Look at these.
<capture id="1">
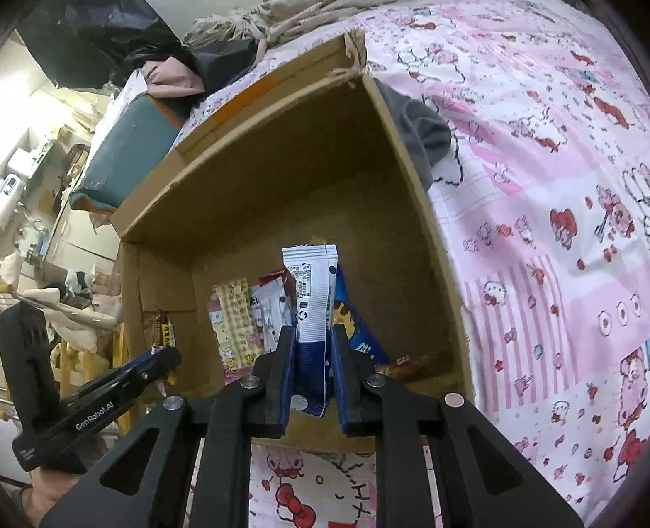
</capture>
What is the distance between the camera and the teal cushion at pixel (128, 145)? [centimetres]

The range from the camera to the teal cushion at pixel (128, 145) is 46.4 centimeters.

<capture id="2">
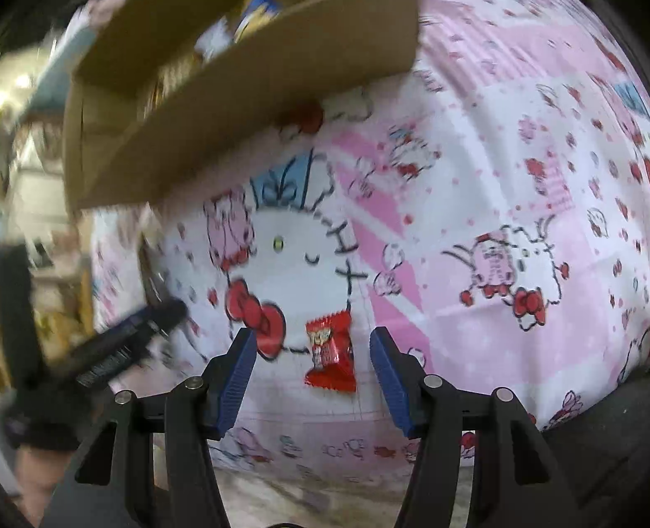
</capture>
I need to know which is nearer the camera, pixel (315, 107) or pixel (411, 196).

In this photo, of pixel (315, 107) and pixel (411, 196), the one closer to the camera is pixel (411, 196).

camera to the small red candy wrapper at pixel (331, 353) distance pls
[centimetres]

The small red candy wrapper at pixel (331, 353) appears at a camera distance of 13.5 centimeters.

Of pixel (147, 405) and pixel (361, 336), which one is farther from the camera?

Of pixel (361, 336) and pixel (147, 405), the more distant from the viewpoint is pixel (361, 336).

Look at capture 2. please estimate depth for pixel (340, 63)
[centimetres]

Pixel (340, 63) sits 11.1 centimeters from the camera.

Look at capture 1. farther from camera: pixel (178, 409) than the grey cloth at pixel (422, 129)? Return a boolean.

False

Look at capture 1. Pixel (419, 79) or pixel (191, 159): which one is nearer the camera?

Between pixel (191, 159) and pixel (419, 79), the nearer to the camera turns out to be pixel (419, 79).

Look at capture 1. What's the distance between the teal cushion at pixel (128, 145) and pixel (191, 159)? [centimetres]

The 3D distance between the teal cushion at pixel (128, 145) and pixel (191, 159) comes to 37.3 centimeters.

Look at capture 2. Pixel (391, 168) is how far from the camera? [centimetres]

Pixel (391, 168) lies at roughly 13.2 centimeters from the camera.

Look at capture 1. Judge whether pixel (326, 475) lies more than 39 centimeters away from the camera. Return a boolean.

False

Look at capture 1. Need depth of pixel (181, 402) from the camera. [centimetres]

In camera coordinates, pixel (181, 402) has a depth of 6.2 centimeters.

